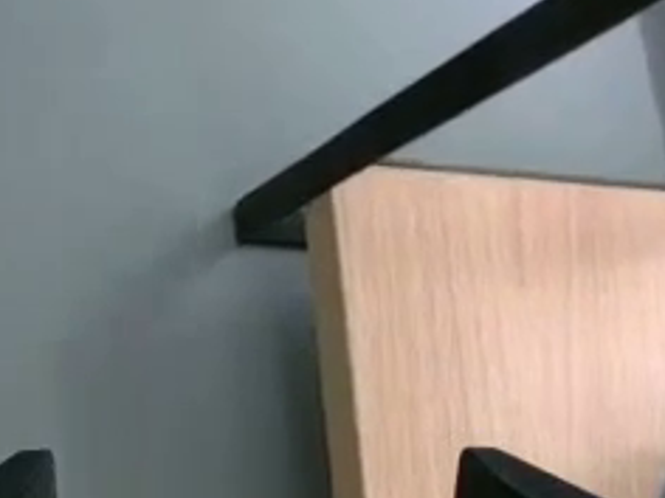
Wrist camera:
Could you estimate how far the spot at pixel (240,74) is from the camera (m)? 0.261 metres
Work out how far the spot at pixel (71,240) is from the camera's viewpoint. (in m) 0.221 metres
Tell me how far into the scene the spot at pixel (595,403) sits, measured from the camera. (in m) 0.240 metres
What's the z-distance of the spot at pixel (26,206) from the camera (m)? 0.217 metres
If you stretched a string from the spot at pixel (26,206) straight to the spot at pixel (240,74), how long would it be (m)? 0.075 metres
What's the as-the-crow-flies distance from the spot at pixel (71,240) to the spot at pixel (288,99) (m)? 0.080 metres
If I'm looking through this camera, how far away is the spot at pixel (288,99) (m)? 0.268 metres
What distance is the spot at pixel (57,125) from the camera at (m)? 0.227 metres
